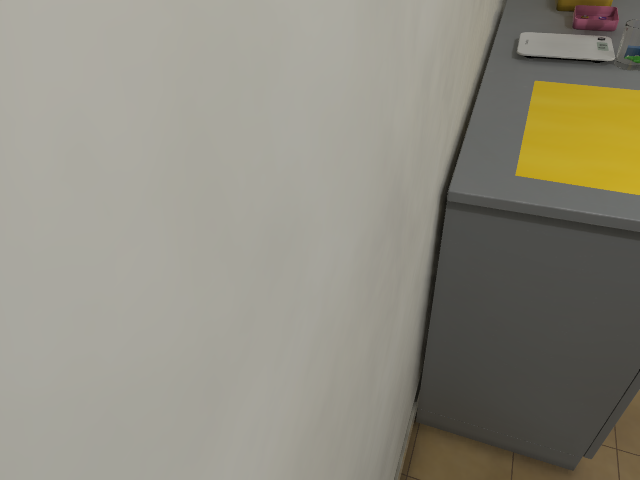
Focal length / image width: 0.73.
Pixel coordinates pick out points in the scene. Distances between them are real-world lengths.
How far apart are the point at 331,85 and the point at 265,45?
0.211 feet

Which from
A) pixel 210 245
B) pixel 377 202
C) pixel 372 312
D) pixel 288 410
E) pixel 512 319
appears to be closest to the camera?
pixel 210 245

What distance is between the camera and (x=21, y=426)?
0.086m

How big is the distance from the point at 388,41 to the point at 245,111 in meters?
0.172

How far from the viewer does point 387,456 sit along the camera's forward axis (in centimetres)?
80.8

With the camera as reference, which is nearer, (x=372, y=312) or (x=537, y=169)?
(x=372, y=312)

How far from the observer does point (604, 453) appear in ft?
3.875

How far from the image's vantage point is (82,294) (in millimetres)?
94

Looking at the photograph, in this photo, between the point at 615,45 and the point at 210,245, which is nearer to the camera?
the point at 210,245

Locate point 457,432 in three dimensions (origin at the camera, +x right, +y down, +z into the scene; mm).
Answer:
(359, 502, 1232)

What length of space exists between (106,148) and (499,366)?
105.5cm

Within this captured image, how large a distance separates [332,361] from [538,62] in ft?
3.728

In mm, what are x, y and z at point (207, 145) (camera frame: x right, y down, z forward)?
(-30, -25, 124)

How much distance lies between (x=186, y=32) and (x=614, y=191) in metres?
0.809

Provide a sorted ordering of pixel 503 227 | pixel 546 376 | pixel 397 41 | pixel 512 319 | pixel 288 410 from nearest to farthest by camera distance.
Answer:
1. pixel 288 410
2. pixel 397 41
3. pixel 503 227
4. pixel 512 319
5. pixel 546 376

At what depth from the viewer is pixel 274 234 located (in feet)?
0.580

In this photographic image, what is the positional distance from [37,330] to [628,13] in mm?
1784

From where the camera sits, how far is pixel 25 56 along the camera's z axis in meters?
0.073

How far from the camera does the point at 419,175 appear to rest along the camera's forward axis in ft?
1.681

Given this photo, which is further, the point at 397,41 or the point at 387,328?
the point at 387,328

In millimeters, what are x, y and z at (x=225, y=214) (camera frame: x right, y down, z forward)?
(-28, -8, 140)

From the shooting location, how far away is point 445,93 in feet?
1.935

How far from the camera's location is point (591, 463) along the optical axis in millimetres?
1165
